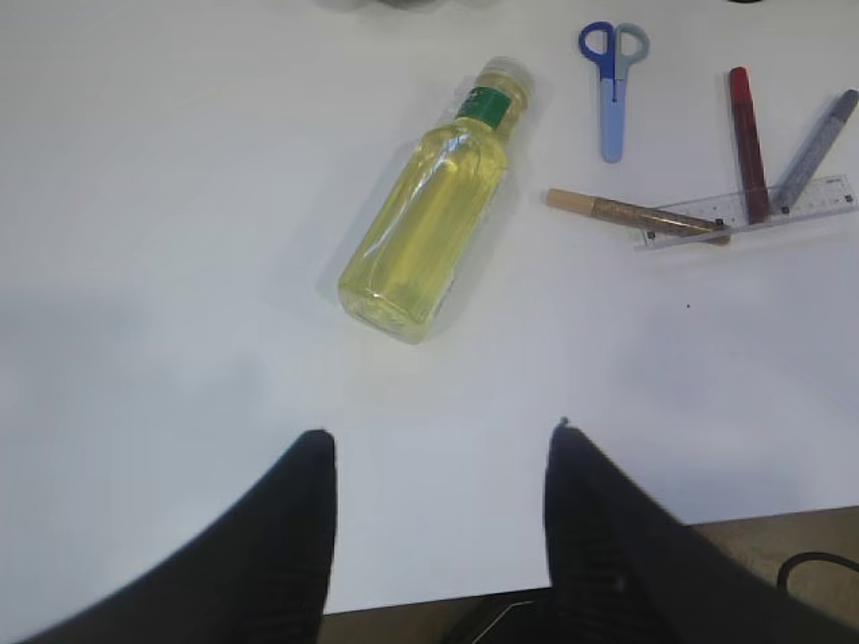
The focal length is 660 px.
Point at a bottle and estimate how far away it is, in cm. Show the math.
Location: (432, 207)
Edges: (400, 173), (483, 214)
Span in the image = √((483 - 400)² + (214 - 173)²) = 93 px
Real span ≈ 5.8 cm
Depth = focal length · real span / span in the image = 660 · 5.8 / 93 = 41.2 cm
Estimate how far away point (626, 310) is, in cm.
44.8
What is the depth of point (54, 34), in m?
0.499
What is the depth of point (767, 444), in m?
0.423
